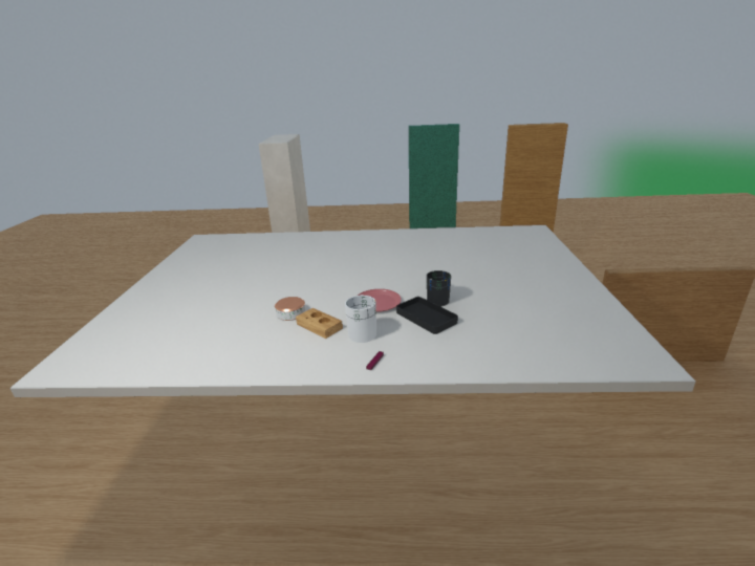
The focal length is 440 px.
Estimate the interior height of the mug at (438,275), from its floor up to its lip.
3 inches.
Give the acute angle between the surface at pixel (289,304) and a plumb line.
88 deg.
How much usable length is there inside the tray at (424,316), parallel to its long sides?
6 inches.
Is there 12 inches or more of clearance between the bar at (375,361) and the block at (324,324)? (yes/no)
No.
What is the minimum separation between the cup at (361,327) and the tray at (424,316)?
4 inches.
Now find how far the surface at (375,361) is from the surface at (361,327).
4 inches.
